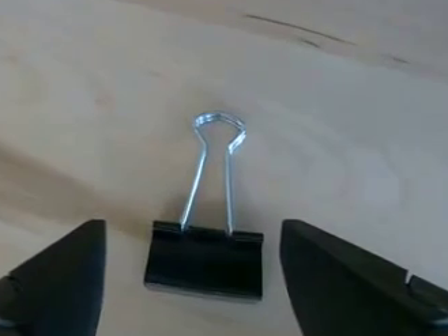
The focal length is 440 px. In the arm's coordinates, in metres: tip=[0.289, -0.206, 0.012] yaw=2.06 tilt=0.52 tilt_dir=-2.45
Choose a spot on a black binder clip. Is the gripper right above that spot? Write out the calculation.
Black binder clip: at (203, 256)
Where the gripper would land: (205, 241)
Error right in the picture ~ 0.000 m
Error up in the picture ~ -0.004 m
Picture right, in the arm's axes = (cos(yaw), sin(yaw)) = (cos(2.06), sin(2.06)) = (-0.470, 0.883)
Picture up, in the arm's axes = (-sin(yaw), cos(yaw)) = (-0.883, -0.470)
Move = error right * picture right + error up * picture up = 0.000 * (-0.470, 0.883) + (-0.004) * (-0.883, -0.470) = (0.004, 0.002) m
New position = tip + move = (0.289, -0.206) + (0.004, 0.002) = (0.293, -0.204) m
Length of the move = sqrt(0.004**2 + 0.002**2) = 0.004 m
Lined up (within 0.02 m)? 0.004 < 0.02, so yes
